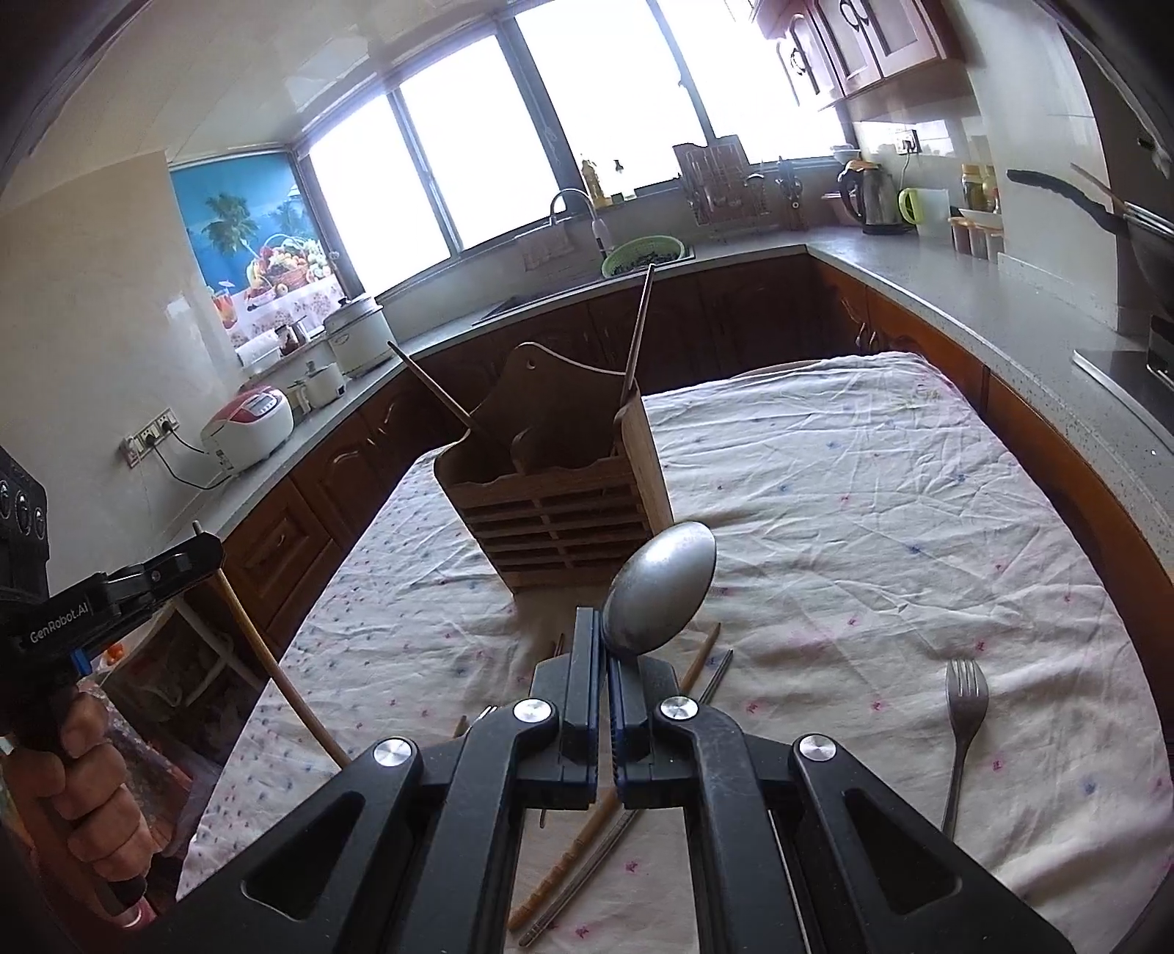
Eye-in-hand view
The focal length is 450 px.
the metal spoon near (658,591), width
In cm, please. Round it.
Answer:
About 2 cm
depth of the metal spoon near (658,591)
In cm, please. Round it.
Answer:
About 10 cm
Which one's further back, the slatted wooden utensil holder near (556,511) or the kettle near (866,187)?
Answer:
The kettle
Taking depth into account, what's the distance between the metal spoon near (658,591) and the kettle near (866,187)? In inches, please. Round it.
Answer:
About 60 in
